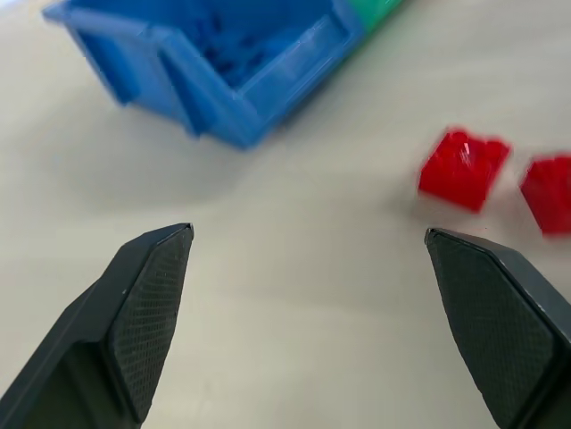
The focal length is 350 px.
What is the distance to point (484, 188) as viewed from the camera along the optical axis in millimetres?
157

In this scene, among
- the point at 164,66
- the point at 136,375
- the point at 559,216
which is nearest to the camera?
the point at 136,375

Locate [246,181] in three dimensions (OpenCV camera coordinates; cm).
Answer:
(-2.3, -2.0, 21.1)

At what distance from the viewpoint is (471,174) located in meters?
0.159

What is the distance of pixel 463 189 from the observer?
0.534 ft

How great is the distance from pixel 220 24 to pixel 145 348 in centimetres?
30.2

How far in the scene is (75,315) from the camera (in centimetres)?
6.0

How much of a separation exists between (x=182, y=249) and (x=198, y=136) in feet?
0.566

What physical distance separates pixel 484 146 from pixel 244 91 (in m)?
0.126

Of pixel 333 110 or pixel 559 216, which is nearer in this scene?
pixel 559 216

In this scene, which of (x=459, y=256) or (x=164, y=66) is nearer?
(x=459, y=256)

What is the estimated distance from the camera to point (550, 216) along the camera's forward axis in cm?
14.7

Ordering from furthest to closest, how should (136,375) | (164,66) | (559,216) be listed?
(164,66), (559,216), (136,375)

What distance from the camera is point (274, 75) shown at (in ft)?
0.664

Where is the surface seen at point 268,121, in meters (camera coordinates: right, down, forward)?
(-0.009, -0.055, 0.205)

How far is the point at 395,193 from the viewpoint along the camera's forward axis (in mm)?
180

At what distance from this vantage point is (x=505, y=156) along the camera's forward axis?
0.163 m

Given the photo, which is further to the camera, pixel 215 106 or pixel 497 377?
pixel 215 106

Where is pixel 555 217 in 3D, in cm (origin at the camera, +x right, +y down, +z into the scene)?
(11.3, 0.1, 14.5)

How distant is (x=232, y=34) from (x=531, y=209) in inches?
10.48

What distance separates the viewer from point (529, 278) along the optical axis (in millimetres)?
67
